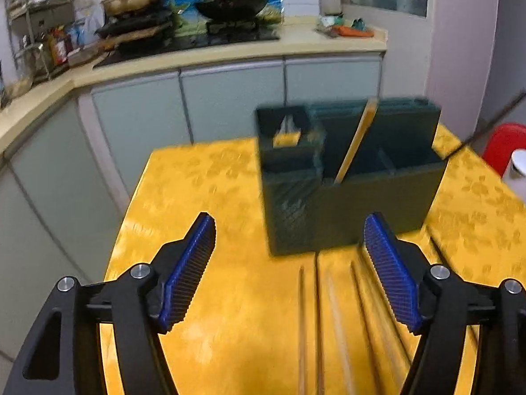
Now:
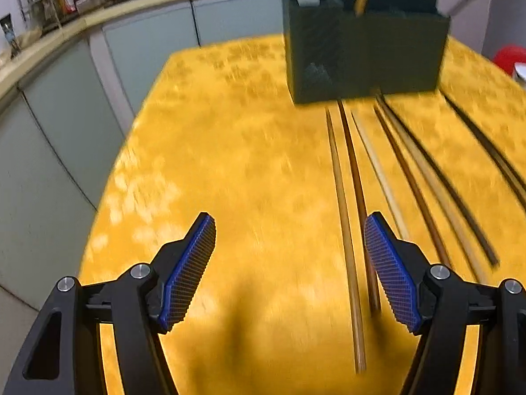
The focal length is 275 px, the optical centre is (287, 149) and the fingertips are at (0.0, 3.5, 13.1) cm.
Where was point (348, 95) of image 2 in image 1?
[326, 246]
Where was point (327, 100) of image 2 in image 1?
[303, 252]
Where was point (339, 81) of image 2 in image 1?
[316, 237]
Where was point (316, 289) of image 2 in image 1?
out of view
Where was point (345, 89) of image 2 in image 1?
[323, 242]
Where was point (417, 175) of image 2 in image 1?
[379, 348]
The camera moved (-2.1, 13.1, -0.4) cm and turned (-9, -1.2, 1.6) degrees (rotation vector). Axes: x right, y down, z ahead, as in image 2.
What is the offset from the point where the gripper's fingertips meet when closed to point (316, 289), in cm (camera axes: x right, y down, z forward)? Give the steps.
Match in image 1: out of view, so can't triangulate
Depth ≈ 16.4 cm
Right of the camera ≈ 1.9 cm
Down from the camera ≈ 9.2 cm
From the fingertips = (right, down, depth) - fingertips = (1.9, 9.2, 16.4) - (0.0, 3.5, 13.1) = (1.9, 5.7, 3.3) cm
If I closed now, would that point be between the fingertips? no
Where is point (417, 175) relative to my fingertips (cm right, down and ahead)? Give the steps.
Match in image 1: (379, 348)
Lens distortion: too large to triangulate
Depth ≈ 23.3 cm
Right of the camera ≈ 12.0 cm
Down from the camera ≈ 2.4 cm
From the fingertips = (right, down, depth) - fingertips = (12.0, 2.4, 23.3) - (0.0, 3.5, 13.1) = (12.0, -1.1, 10.2) cm
If I closed now, would that point be between the fingertips? no
